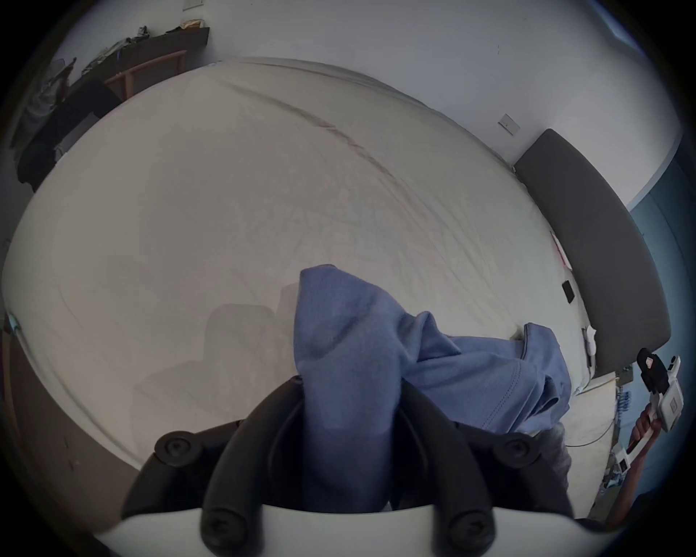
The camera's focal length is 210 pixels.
Of the spot at pixel <405, 143> and the spot at pixel <386, 277>, the camera is closer to the spot at pixel <386, 277>.
Seen from the camera, the spot at pixel <522, 254> lies at a depth of 14.3in.
The spot at pixel <331, 154> is at a depth of 10.2in.
Of the two, the spot at pixel <444, 284> and the spot at pixel <353, 159>, the one nearest the camera is the spot at pixel <444, 284>.
The camera is separated from the spot at pixel <416, 145> by 15.6in.
The spot at pixel <416, 145> and the spot at pixel <386, 277> sit about 15.4in from each other.
